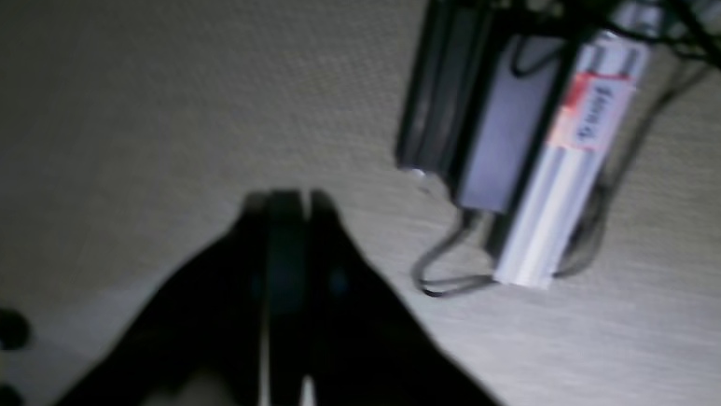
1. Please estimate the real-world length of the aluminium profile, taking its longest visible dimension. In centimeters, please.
30.1cm
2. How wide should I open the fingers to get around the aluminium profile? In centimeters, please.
7.7cm
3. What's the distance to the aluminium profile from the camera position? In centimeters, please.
57.6cm
